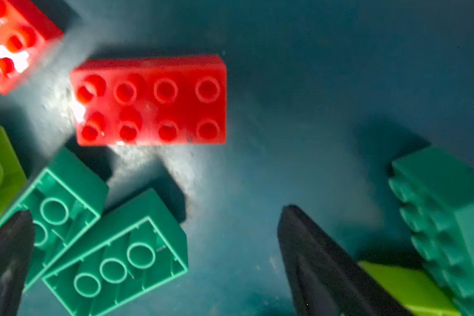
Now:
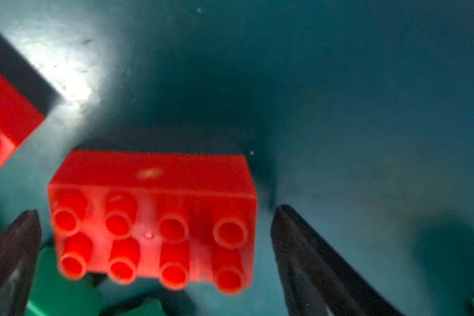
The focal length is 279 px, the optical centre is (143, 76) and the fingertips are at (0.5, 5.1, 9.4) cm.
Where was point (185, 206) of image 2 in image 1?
[174, 75]
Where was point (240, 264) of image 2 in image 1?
[216, 117]
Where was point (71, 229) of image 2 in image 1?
[89, 100]
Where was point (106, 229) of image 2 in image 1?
[116, 99]
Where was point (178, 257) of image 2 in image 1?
[171, 116]
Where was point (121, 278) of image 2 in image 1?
[127, 141]
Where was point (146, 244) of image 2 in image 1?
[146, 113]
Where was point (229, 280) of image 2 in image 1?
[208, 131]
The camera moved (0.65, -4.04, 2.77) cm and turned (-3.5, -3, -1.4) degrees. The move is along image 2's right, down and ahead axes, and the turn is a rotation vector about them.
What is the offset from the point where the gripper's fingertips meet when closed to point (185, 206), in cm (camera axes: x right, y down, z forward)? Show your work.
In image 1: (174, 75)
Lens distortion: small
Without the rotation = (174, 75) rotated by (3.5, 3, 1.4) degrees = (189, 59)
Parallax in y = 59 - 206 = -147 px
Pixels from centre = 59 - 76 = -17 px
Depth = (focal length * move down - pixels from centre * move ahead) / parallax = (279 * (-4.04) - (-17) * 2.77) / (-147) = (-1127.16 - (-47.09)) / (-147) = -1080.07 / (-147) = 7.3 cm
Right of the camera ~ 1.1 cm
Down from the camera ~ 3.2 cm
From the fingertips = (right, down, depth) - fingertips = (1.1, 3.2, 7.3) - (0.5, 5.1, 9.4) = (0.6, -1.9, -2.1) cm
Would closing now pinch that exact spot? no
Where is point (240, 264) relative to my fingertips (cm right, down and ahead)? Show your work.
In image 1: (216, 117)
Lens distortion: small
Without the rotation = (216, 117) rotated by (3.5, 3, 1.4) degrees = (230, 102)
Parallax in y = 102 - 264 = -162 px
Pixels from centre = 102 - 76 = 26 px
Depth = (focal length * move down - pixels from centre * move ahead) / parallax = (279 * (-4.04) - 26 * 2.77) / (-162) = (-1127.16 - 72.02) / (-162) = -1199.18 / (-162) = 7.4 cm
Right of the camera ~ 2.6 cm
Down from the camera ~ 4.7 cm
From the fingertips = (right, down, depth) - fingertips = (2.6, 4.7, 7.4) - (0.5, 5.1, 9.4) = (2.1, -0.4, -2.0) cm
Would closing now pinch that exact spot? maybe
